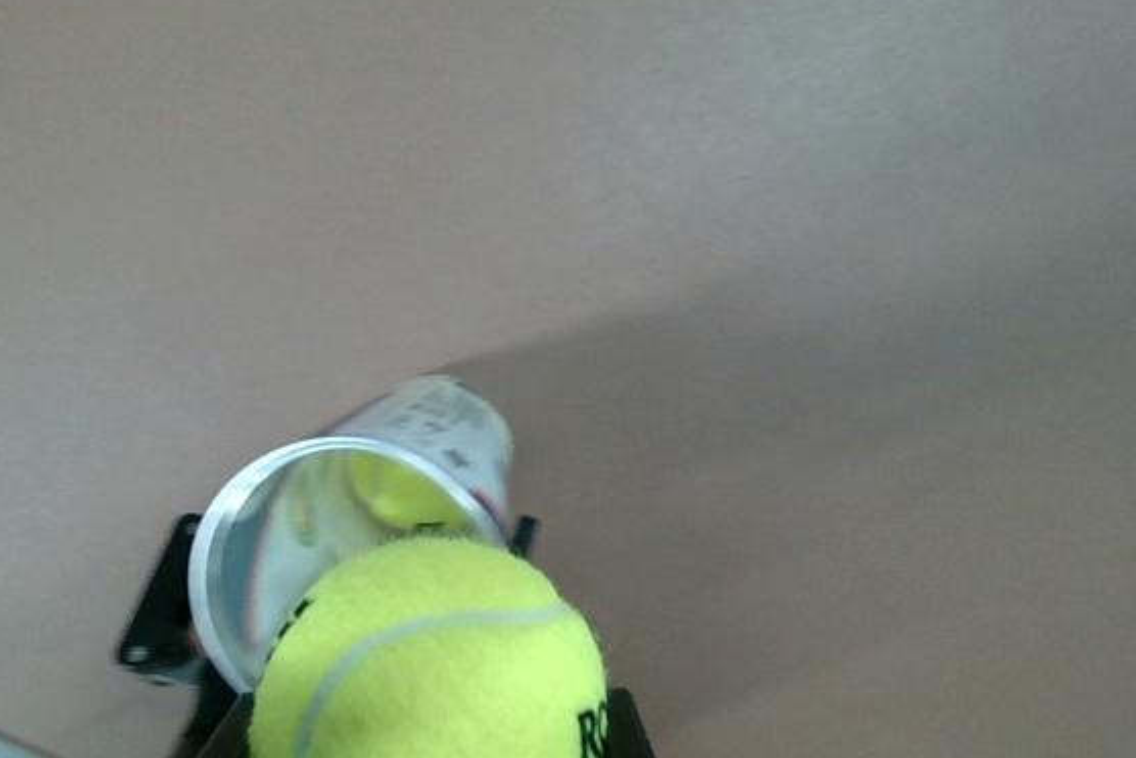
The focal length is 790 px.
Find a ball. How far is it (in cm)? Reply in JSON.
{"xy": [430, 716], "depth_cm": 13.0}
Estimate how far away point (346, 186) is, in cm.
37.5
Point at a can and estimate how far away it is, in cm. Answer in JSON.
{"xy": [415, 462], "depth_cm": 18.4}
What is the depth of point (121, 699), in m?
0.418
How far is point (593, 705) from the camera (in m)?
0.144
